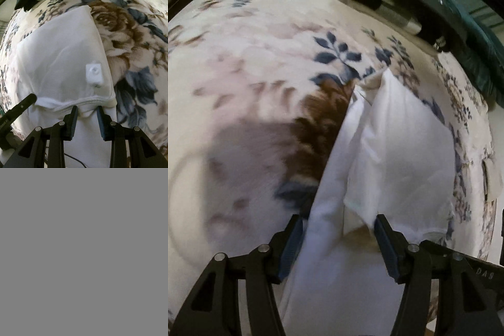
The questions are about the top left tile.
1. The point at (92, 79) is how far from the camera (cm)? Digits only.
10.5
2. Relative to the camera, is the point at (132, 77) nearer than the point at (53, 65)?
yes
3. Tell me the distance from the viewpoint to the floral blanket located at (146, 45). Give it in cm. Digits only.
8.7
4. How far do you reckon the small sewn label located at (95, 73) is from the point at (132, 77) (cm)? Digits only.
5.6
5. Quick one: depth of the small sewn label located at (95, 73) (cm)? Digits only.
10.3
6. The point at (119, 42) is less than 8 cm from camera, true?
no
